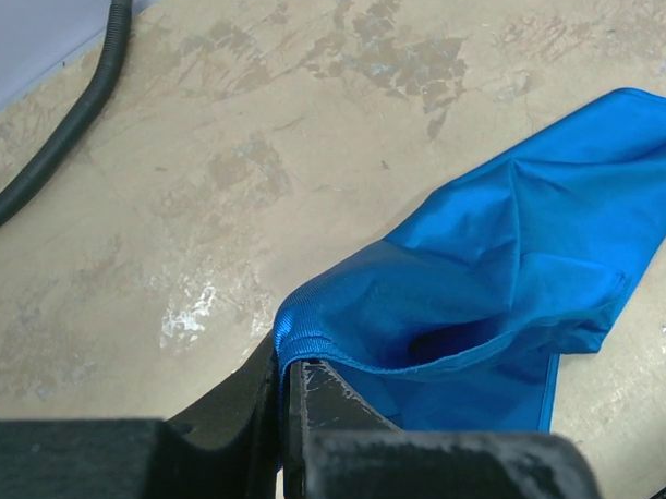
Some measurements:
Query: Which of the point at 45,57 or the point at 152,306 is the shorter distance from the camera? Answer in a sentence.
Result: The point at 152,306 is nearer the lens.
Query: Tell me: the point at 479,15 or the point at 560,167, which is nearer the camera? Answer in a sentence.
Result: The point at 560,167 is the nearer one.
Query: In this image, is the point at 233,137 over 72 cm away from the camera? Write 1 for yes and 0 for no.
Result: 0
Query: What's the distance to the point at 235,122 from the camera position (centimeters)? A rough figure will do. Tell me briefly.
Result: Close to 50 cm.
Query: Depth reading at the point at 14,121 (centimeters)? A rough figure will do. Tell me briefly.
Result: Around 53 cm.
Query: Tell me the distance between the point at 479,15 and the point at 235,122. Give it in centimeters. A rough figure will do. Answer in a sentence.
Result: My estimate is 28 cm.
